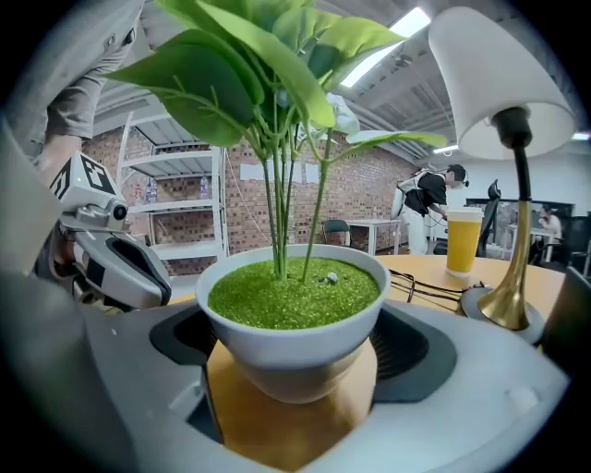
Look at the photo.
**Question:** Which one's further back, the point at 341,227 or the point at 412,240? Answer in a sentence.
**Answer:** That would be the point at 341,227.

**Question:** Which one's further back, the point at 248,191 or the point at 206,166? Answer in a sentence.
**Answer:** That would be the point at 248,191.

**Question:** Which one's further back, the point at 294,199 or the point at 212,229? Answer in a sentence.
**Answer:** That would be the point at 294,199.

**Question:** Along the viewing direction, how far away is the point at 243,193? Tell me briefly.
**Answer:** 6 feet or so.

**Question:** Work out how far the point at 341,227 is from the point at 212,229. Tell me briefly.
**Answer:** Roughly 6 feet in a straight line.

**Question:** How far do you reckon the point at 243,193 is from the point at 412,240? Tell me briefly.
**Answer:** About 7 feet.

